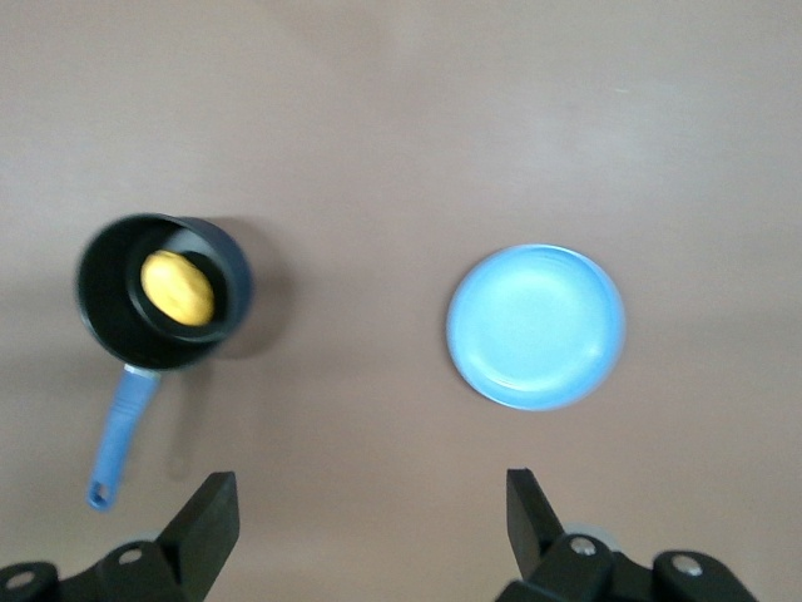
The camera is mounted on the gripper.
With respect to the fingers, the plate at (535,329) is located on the right.
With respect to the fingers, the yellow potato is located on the left.
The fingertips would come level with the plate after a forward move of 41.3 centimetres.
